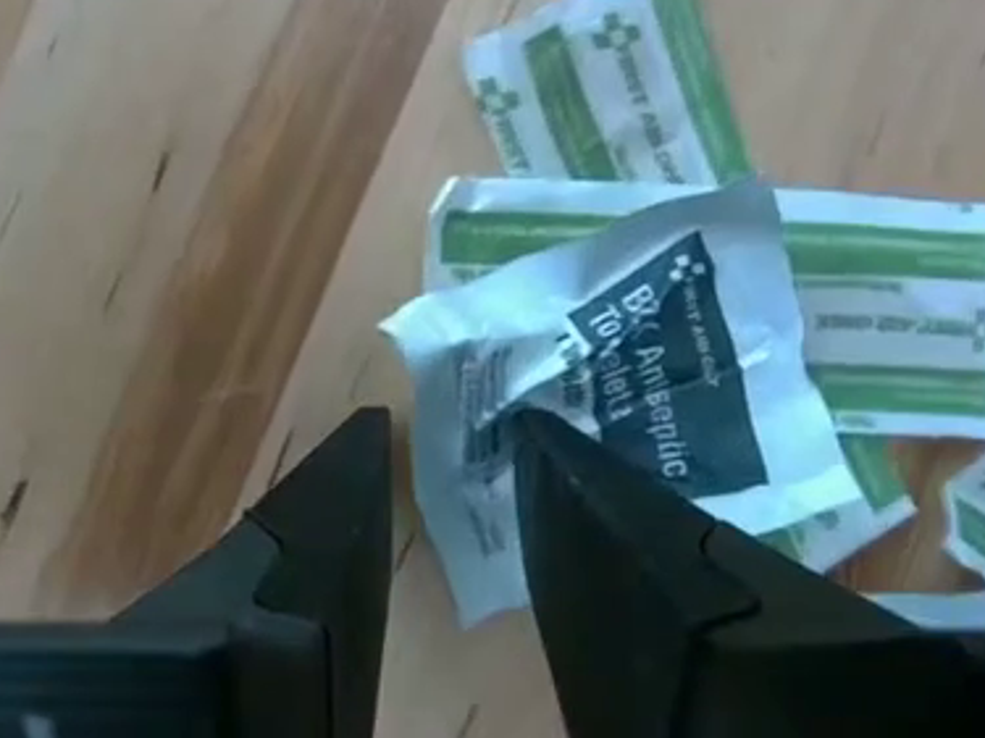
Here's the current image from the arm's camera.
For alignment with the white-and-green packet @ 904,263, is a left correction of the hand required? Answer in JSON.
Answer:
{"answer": false}
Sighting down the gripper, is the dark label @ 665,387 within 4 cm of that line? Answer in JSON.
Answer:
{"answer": true}
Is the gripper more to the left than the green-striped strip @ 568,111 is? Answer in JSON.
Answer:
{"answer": true}
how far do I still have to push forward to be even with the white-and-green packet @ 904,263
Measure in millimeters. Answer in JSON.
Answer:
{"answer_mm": 16}
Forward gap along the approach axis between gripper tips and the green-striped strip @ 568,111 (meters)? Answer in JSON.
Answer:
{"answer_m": 0.014}
